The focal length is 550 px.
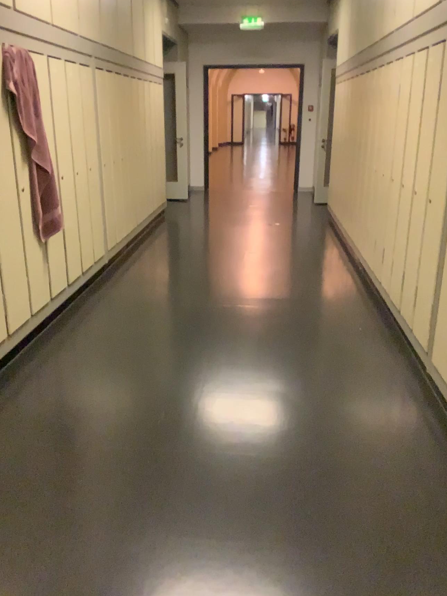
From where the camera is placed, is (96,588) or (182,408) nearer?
(96,588)

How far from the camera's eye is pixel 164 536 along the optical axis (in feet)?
6.31

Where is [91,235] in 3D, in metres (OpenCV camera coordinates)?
(-1.11, -0.52, 4.58)

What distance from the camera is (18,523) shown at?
1981 mm

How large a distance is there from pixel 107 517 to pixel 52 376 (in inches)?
48.8

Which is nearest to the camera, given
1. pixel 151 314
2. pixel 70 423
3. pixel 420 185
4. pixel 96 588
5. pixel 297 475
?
pixel 96 588

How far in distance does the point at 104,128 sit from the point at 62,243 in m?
1.48

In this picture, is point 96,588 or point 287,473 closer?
point 96,588

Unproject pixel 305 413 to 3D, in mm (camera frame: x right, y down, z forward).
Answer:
(406, 570, 2732)

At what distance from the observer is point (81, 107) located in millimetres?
4219

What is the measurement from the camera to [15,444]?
245 centimetres

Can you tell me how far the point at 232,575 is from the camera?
178 centimetres

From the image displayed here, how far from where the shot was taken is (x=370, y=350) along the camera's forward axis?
344 cm

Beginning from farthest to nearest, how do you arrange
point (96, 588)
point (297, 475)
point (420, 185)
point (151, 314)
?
point (151, 314)
point (420, 185)
point (297, 475)
point (96, 588)

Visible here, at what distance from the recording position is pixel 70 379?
3.04 meters

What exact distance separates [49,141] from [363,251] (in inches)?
109

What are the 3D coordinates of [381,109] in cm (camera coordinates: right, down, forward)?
(121, -143, 416)

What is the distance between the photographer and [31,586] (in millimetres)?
1724

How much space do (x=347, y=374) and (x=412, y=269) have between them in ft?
2.36

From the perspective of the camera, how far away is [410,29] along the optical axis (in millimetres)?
3230

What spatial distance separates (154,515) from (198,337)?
168 cm

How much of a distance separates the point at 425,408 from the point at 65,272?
262 cm

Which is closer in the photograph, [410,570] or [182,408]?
[410,570]
